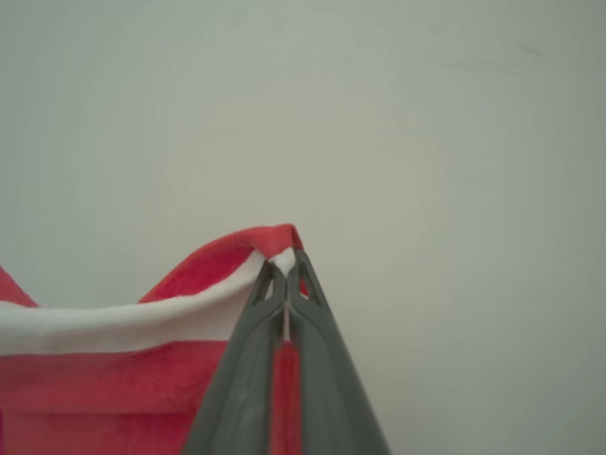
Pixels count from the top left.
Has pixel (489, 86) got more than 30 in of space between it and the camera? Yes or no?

no

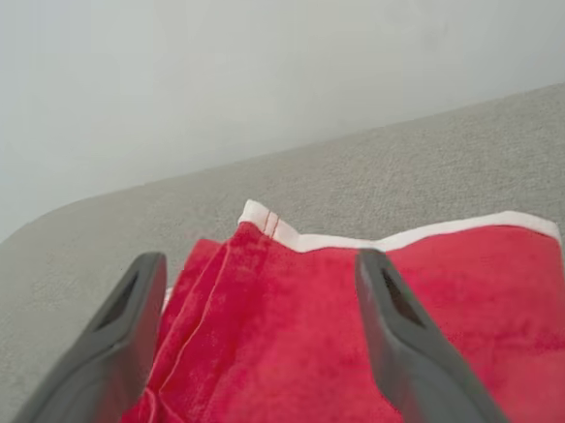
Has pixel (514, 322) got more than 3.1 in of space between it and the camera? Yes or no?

yes

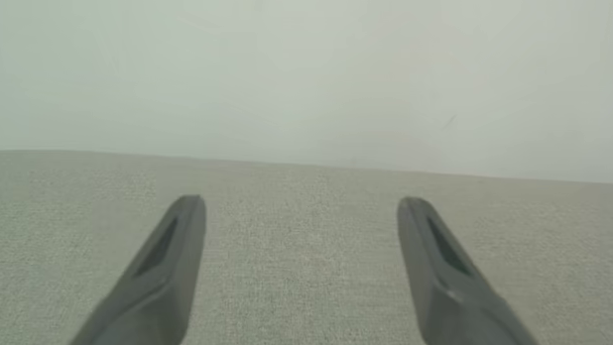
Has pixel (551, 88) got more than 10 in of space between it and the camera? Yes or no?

yes

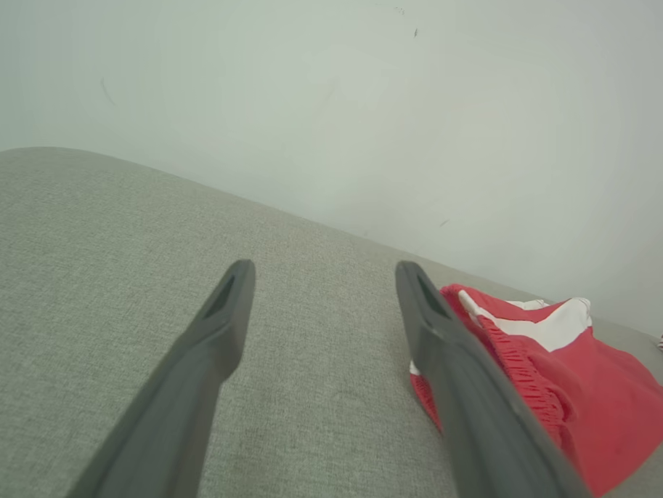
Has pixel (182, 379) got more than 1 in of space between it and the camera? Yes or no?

yes

